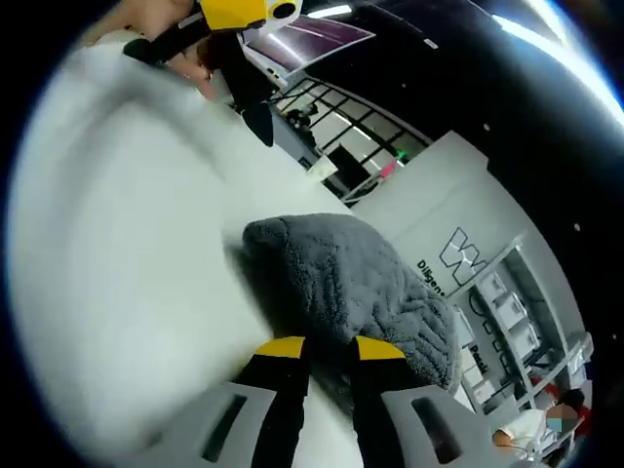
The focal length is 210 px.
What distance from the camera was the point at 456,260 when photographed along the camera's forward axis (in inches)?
81.20

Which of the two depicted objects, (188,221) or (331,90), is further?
(331,90)

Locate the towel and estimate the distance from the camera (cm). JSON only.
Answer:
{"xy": [361, 283], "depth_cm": 12.8}

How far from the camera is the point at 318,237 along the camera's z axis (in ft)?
0.412

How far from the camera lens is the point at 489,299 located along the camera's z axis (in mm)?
1313

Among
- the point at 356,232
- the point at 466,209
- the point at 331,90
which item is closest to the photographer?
the point at 356,232

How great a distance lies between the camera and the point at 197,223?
119mm

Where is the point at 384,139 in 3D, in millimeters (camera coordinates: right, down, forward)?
(1150, -1929, 3380)

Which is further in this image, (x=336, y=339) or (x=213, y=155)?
(x=213, y=155)

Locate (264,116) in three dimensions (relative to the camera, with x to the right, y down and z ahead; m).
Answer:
(-0.058, -0.126, 0.171)

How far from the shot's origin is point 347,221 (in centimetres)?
16.1

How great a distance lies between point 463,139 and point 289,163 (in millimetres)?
2856

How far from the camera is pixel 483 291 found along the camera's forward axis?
1.391 meters

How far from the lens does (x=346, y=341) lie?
10.5 centimetres

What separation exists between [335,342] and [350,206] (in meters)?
2.654

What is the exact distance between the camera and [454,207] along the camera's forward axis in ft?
7.033

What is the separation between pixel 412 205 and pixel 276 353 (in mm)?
2605

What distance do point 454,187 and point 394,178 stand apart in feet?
2.670
